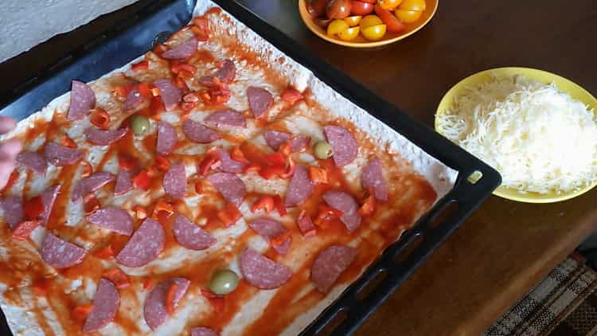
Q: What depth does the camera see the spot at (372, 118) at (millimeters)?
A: 865 millimeters
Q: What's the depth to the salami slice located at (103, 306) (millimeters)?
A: 788 millimeters
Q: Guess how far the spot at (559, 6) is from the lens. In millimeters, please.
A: 1039 millimeters
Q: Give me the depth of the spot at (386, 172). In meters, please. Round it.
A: 0.85 meters
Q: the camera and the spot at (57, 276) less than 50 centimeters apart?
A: no
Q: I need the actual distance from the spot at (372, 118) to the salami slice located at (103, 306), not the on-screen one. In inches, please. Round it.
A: 12 inches
